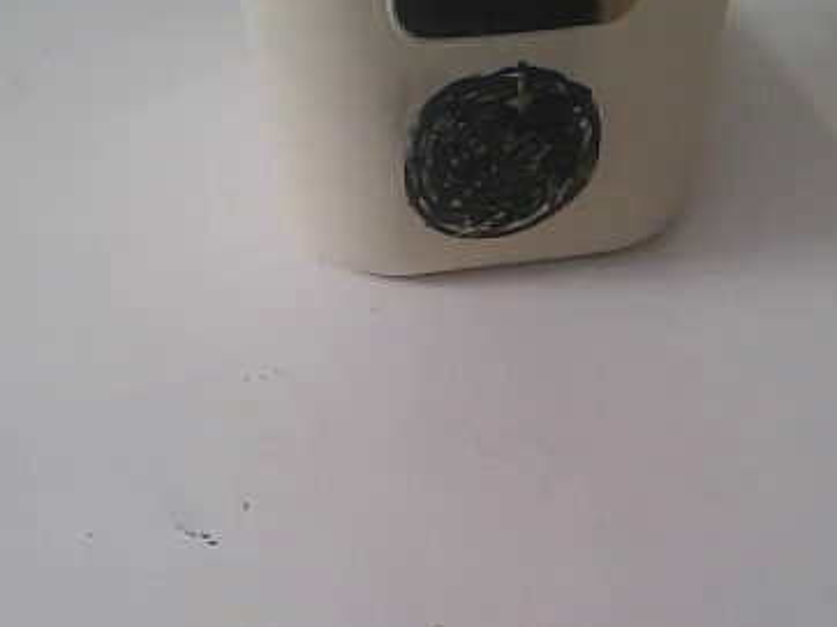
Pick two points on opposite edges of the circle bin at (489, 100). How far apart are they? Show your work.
Real span ≈ 14.7 cm
Edge pixels: (267, 106), (704, 106)
Apparent span = 704 − 267 = 437 px
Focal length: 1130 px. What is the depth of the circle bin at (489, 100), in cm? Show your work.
Distance from the camera = focal length × real span / apparent span = 1130 × 14.7 / 437 = 38.0 cm
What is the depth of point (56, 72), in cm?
55.0
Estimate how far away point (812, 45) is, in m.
0.57
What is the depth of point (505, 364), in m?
0.38
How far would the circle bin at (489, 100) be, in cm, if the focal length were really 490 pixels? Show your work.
Distance from the camera = focal length × real span / apparent span = 490 × 14.7 / 437 = 16.5 cm
